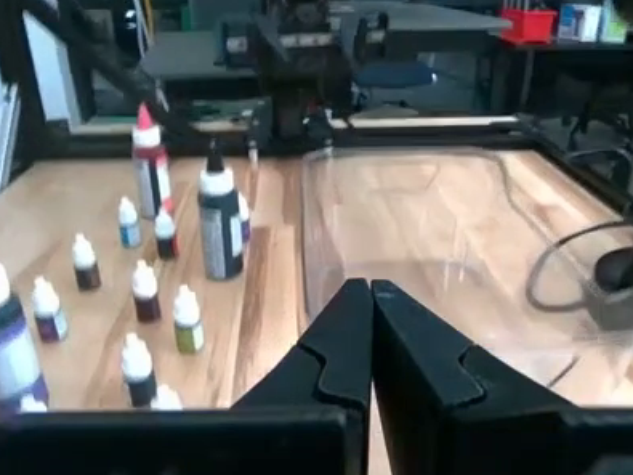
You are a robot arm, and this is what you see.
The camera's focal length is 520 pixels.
The gap between the jaw tips and the small white-capped bottle at (x=189, y=334) is about 290 millimeters.
